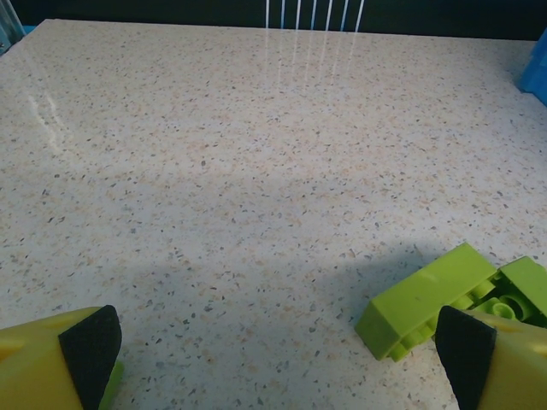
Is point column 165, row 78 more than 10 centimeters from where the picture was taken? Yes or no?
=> yes
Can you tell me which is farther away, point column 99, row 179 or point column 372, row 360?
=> point column 99, row 179
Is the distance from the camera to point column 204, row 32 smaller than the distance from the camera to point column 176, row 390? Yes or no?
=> no
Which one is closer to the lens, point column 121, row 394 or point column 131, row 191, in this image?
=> point column 121, row 394
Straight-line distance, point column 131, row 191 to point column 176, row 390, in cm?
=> 12.8 centimeters
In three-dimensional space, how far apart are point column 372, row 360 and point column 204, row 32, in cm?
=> 38.4 centimeters
